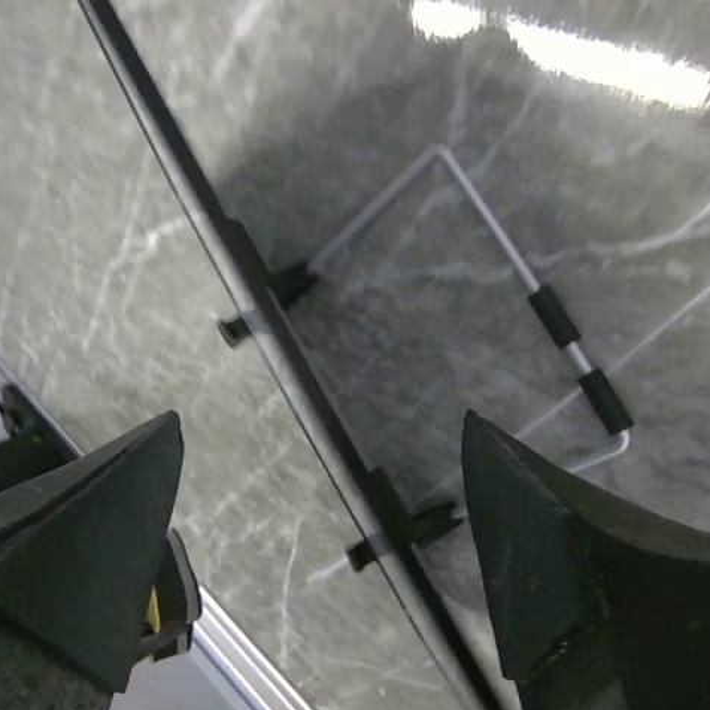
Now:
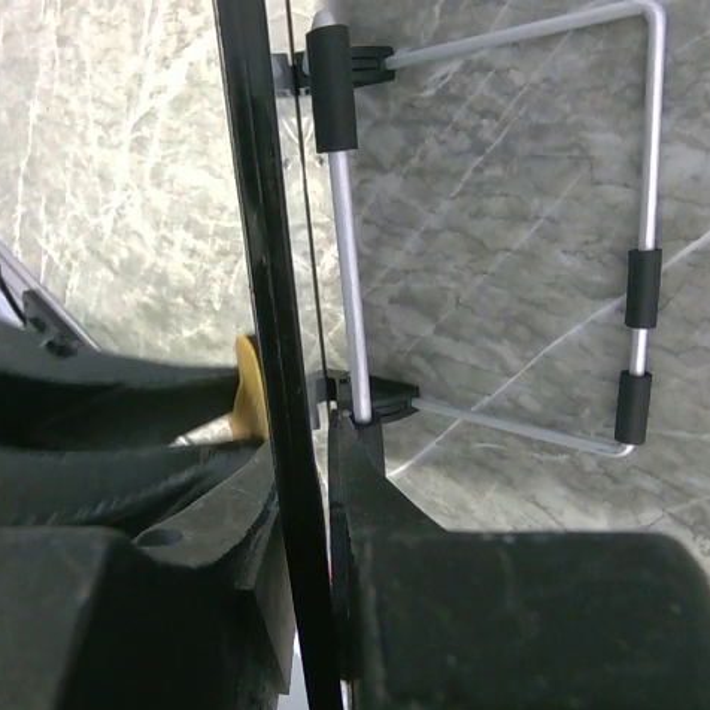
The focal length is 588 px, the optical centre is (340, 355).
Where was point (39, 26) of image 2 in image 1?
[33, 176]
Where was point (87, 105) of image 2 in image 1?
[72, 245]
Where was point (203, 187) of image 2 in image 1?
[170, 329]
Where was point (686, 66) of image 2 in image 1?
[502, 322]
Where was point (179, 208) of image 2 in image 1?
[150, 341]
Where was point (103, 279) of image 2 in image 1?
[80, 385]
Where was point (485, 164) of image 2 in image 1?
[381, 357]
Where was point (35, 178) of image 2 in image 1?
[19, 291]
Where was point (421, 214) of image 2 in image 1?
[338, 383]
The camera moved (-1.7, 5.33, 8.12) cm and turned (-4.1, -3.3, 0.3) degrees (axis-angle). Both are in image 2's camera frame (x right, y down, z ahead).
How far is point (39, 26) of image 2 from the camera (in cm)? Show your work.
Match in image 1: (33, 176)
Lens distortion: small
Without the rotation = (33, 176) rotated by (4.1, 3.3, -0.3) degrees = (67, 136)
Parallax in y = 136 − 26 = 110 px
Pixels from centre = 136 − 355 = -219 px
Depth = (focal length × move down − pixels from centre × move ahead) / parallax = (588 × 5.33 − (-219) × 8.12) / 110 = (3134.04 − (-1778.28)) / 110 = 4912.32 / 110 = 44.7 cm
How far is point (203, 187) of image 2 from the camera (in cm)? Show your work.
Match in image 1: (170, 329)
Lens distortion: small
Without the rotation = (170, 329) rotated by (4.1, 3.3, -0.3) degrees = (205, 288)
Parallax in y = 288 − 187 = 101 px
Pixels from centre = 288 − 355 = -67 px
Depth = (focal length × move down − pixels from centre × move ahead) / parallax = (588 × 5.33 − (-67) × 8.12) / 101 = (3134.04 − (-544.04)) / 101 = 3678.08 / 101 = 36.4 cm
